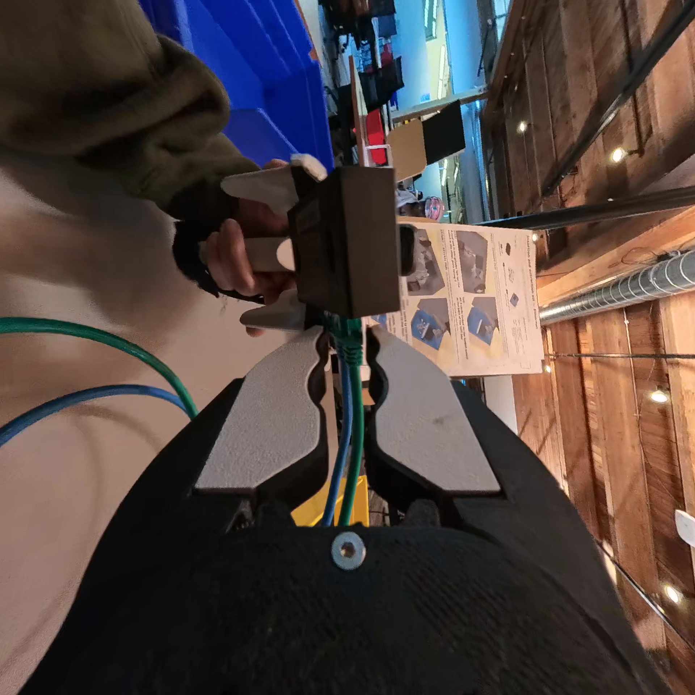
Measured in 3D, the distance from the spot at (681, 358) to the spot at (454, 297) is 300.1 centimeters.
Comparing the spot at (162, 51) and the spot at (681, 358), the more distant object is the spot at (681, 358).
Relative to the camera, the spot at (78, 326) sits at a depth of 18.1 centimeters.
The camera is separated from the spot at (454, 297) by 55.9 centimeters.
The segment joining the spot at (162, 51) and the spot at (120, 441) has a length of 24.9 centimeters.
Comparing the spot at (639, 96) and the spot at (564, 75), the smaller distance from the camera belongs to the spot at (639, 96).
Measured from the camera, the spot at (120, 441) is 21.3 centimeters away.
